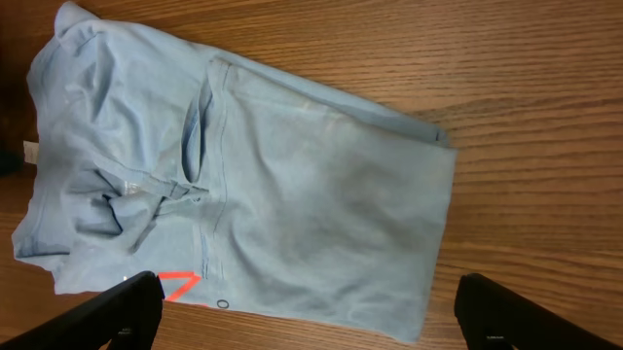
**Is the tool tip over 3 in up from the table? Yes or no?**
yes

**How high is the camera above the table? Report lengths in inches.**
around 11.1 in

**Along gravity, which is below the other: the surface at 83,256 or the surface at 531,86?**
the surface at 531,86

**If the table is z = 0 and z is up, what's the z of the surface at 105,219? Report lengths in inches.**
around 1.1 in

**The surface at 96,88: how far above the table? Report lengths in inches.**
around 0.7 in

